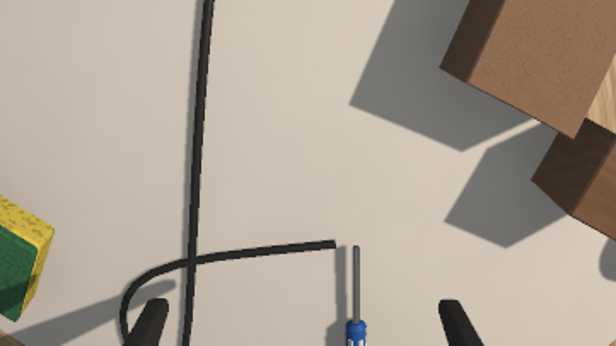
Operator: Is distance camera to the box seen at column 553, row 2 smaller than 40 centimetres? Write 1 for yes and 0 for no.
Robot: 1
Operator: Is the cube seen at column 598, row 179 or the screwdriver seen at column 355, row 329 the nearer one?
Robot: the cube
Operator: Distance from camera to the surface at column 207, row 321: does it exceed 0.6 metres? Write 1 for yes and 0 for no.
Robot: 0
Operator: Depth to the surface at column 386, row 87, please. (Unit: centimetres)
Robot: 22.3 centimetres
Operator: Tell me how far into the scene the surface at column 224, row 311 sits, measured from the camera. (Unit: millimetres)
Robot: 271 millimetres
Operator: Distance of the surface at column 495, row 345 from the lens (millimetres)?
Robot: 291 millimetres
